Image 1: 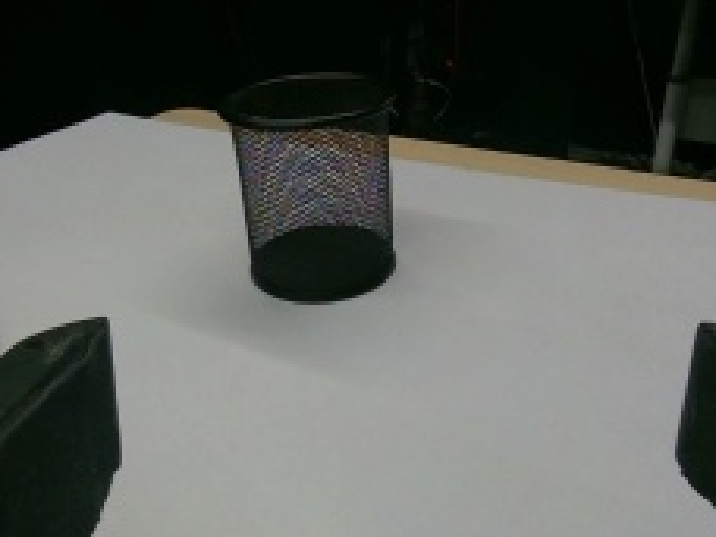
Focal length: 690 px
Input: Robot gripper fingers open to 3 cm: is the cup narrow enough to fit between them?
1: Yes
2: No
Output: 2
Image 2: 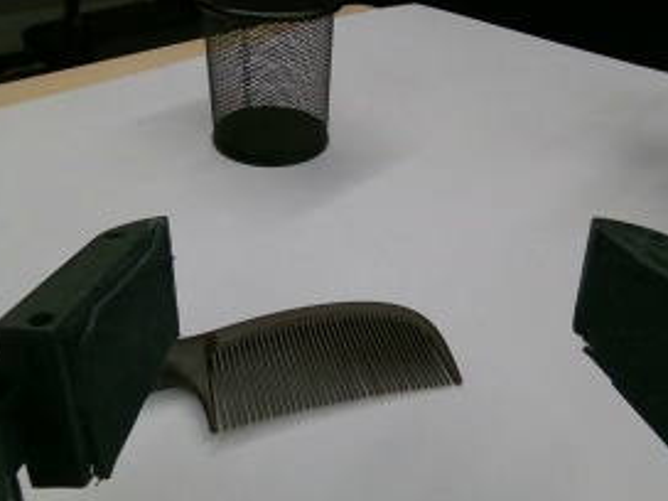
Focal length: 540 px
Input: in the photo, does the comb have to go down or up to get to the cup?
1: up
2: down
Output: 1
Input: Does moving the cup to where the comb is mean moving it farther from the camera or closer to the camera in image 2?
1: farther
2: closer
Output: 2
